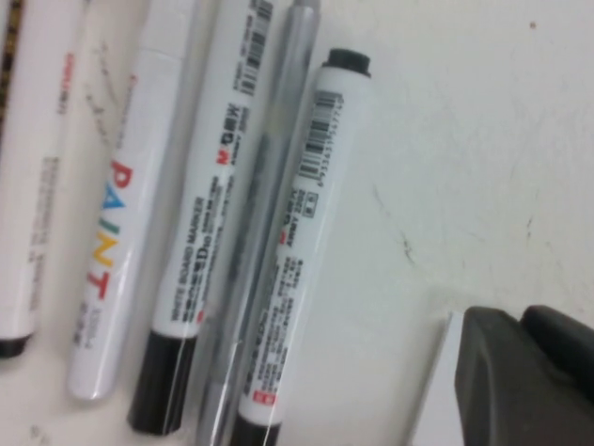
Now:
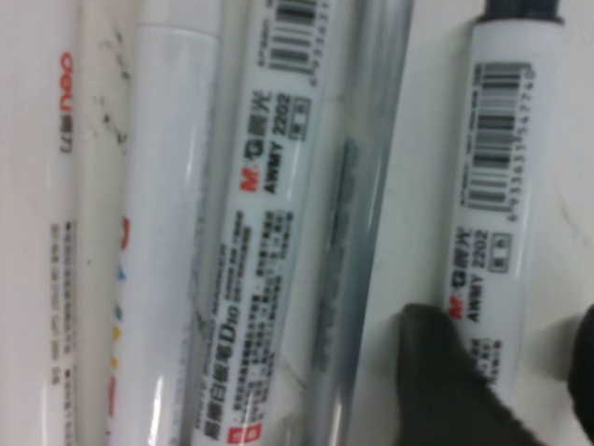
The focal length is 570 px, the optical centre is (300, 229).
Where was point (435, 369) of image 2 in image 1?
on the gripper
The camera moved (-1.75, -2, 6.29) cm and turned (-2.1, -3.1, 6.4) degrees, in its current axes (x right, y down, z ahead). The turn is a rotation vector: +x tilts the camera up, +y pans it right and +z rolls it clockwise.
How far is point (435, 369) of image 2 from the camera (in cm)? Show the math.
Same point in image 1: it moves with the camera, so can't triangulate
Estimated depth ≈ 9.2 cm
